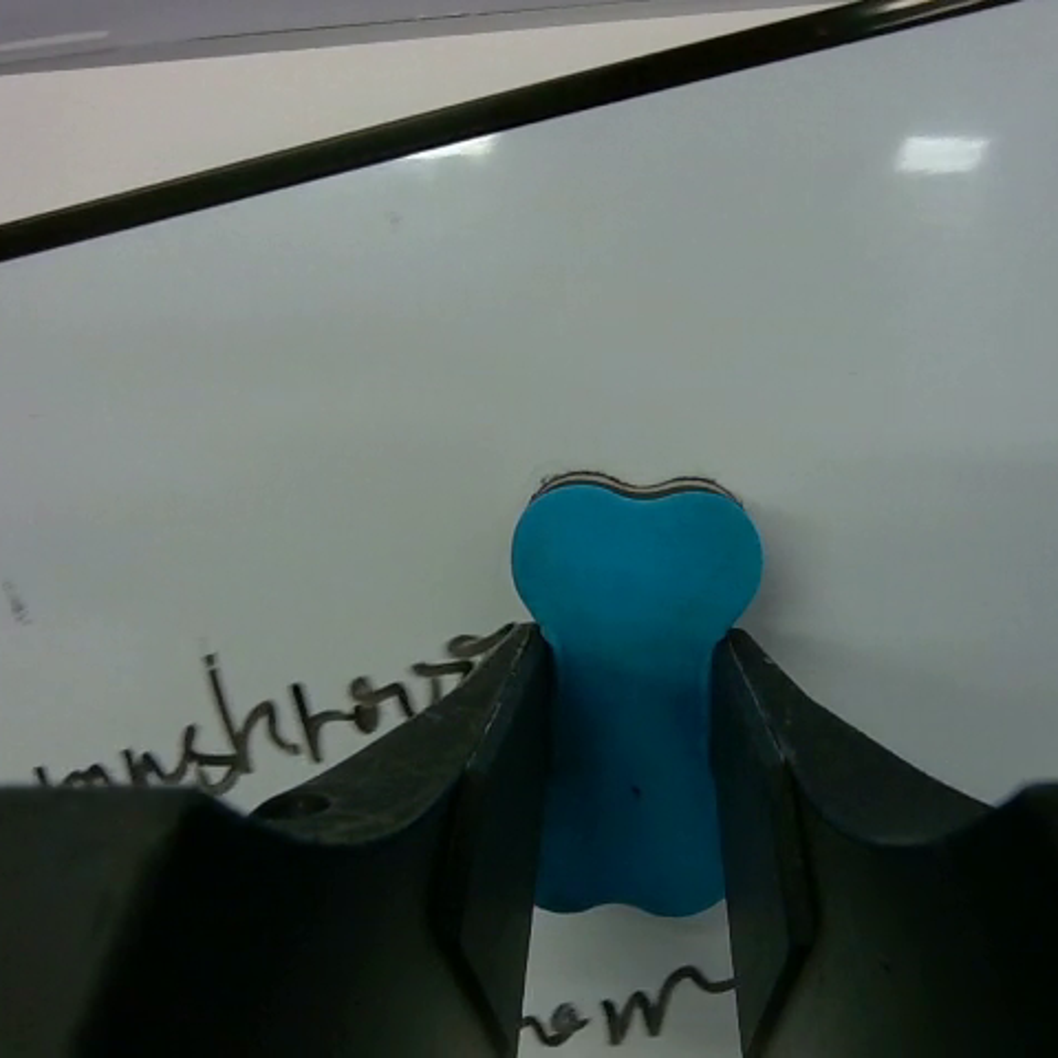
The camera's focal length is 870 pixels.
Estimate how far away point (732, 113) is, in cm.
13.5
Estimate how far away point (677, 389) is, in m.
0.146
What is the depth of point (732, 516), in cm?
13.5
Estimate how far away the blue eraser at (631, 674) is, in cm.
14.1
